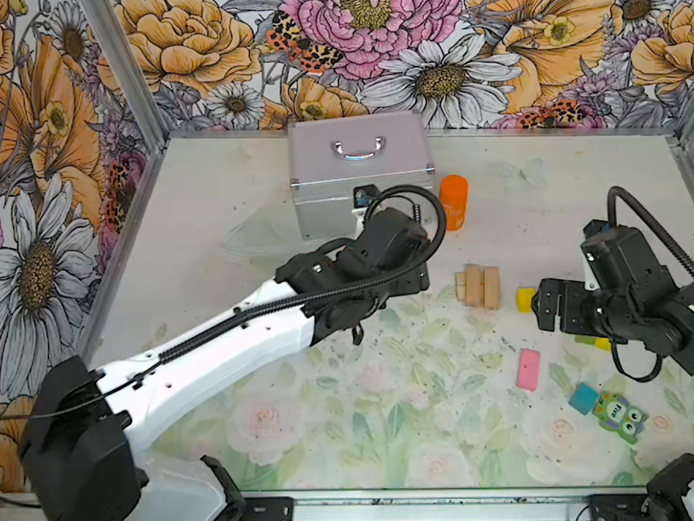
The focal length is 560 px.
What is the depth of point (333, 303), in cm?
53.4
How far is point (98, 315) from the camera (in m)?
1.01
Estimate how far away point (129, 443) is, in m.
0.42
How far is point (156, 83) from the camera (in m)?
1.18
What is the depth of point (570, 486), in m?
0.80
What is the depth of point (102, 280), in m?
1.05
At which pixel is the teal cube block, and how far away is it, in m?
(582, 398), 0.866 m
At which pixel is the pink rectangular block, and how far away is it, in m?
(528, 364), 0.907 m
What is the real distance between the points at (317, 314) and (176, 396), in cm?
13.8
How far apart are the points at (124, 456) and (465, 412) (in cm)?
56.4
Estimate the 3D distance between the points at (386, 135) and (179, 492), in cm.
62.4
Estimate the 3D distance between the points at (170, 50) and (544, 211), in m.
0.81
